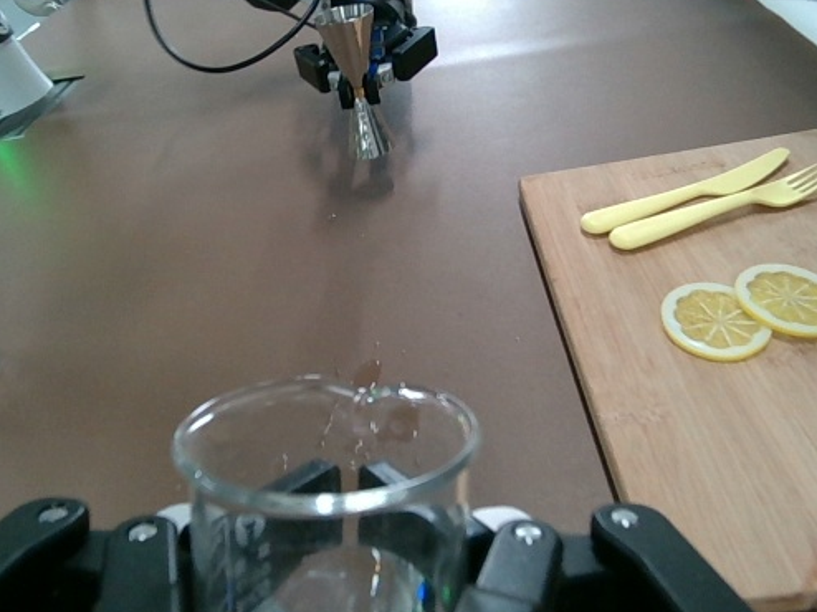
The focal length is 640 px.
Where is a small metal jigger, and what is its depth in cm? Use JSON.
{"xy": [346, 25], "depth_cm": 50.6}
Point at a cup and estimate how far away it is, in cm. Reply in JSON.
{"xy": [331, 571], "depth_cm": 9.0}
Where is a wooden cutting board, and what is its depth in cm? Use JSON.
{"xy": [783, 455], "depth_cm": 29.6}
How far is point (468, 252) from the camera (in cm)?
48.3
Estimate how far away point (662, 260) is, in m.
0.41
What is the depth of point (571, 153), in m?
0.56
